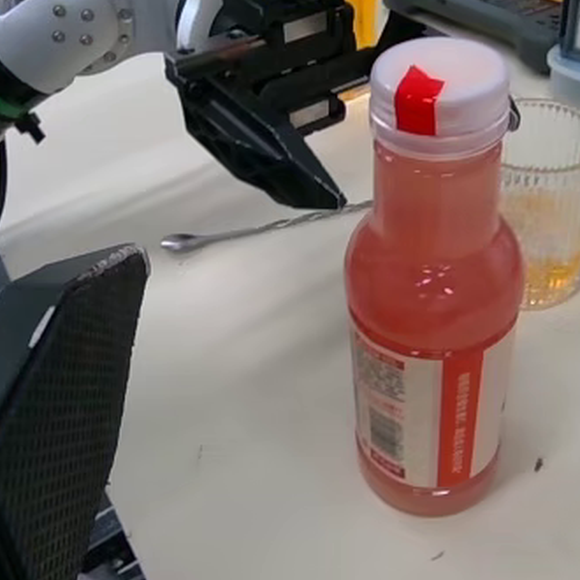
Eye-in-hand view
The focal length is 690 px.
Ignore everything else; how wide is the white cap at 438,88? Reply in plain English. The breadth of the white cap at 438,88 is about 3.6 centimeters.
